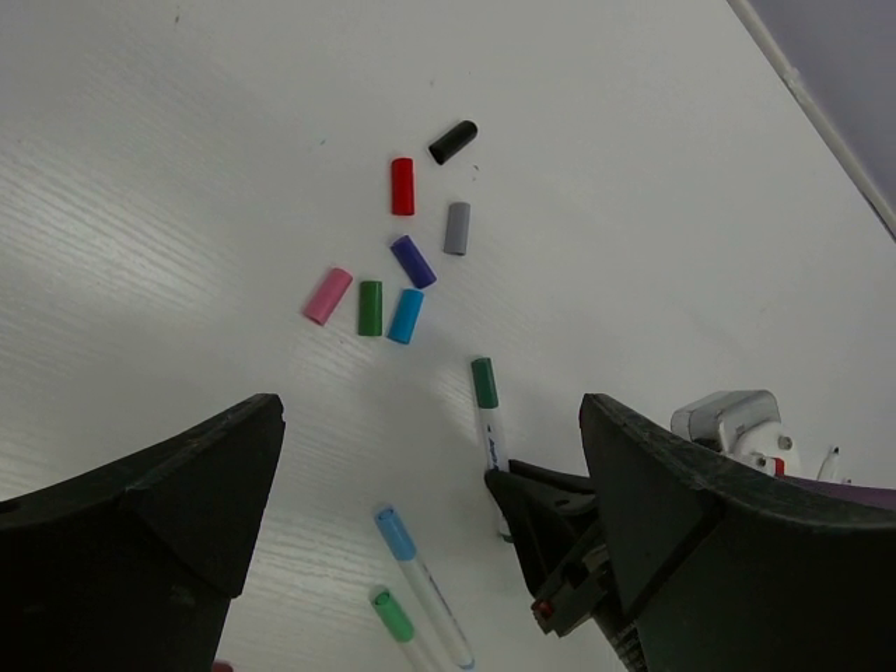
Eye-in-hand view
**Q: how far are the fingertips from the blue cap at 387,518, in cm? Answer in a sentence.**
The blue cap at 387,518 sits 18.1 cm from the gripper's fingertips.

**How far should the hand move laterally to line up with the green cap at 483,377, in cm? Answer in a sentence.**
The TCP must translate sideways to align with the green cap at 483,377, by 2.5 cm to the right.

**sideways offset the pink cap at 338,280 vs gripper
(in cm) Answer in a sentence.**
Centering the tool tip on the pink cap at 338,280 calls for a sideways translation of 5.3 cm to the left.

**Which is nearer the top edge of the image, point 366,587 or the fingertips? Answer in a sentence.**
The fingertips are closer to the top edge than point 366,587.

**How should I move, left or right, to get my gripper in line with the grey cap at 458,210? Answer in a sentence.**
The lateral correction needed for the grey cap at 458,210 is to the right.

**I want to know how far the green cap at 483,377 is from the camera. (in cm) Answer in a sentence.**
From the viewpoint of this photo, the green cap at 483,377 is 33.4 cm away.

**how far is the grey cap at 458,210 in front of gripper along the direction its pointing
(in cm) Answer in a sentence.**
Depth-wise, along the approach, the grey cap at 458,210 lies in front of the fingers by 18.0 cm.

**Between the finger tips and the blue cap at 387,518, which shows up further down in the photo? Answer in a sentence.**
The blue cap at 387,518 is further down in the photo.

